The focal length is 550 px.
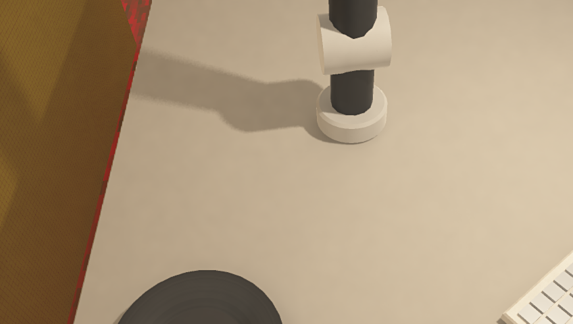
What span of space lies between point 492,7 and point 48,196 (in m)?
1.025

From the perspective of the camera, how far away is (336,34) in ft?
2.035

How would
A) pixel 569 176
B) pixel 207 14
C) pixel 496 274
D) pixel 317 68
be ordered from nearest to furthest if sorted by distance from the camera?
pixel 496 274 < pixel 569 176 < pixel 317 68 < pixel 207 14

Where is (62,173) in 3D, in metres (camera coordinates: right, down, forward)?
(-0.553, 0.029, 1.361)

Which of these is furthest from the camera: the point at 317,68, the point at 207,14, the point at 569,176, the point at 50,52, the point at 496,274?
the point at 50,52

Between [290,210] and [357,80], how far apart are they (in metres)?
0.177

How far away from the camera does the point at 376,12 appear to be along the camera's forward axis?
61.5 centimetres

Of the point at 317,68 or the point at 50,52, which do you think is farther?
the point at 50,52

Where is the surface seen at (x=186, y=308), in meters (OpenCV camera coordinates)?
(-0.107, 0.157, 0.588)

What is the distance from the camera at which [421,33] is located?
2.842 feet

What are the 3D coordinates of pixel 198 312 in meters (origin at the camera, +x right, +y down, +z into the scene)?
(-0.094, 0.161, 0.586)

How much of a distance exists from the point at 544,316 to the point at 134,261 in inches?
17.45

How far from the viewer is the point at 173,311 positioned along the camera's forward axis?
0.586m

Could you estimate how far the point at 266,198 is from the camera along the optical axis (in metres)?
0.681

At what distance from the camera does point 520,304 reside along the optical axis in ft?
1.817

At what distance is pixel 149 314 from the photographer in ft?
1.904

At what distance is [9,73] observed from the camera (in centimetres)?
114.6

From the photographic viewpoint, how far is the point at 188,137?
76.0cm

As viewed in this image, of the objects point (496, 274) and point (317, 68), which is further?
point (317, 68)

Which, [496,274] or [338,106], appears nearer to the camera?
[496,274]

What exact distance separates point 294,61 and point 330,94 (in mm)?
147

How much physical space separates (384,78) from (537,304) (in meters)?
0.383

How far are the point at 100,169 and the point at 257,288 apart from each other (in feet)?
3.761
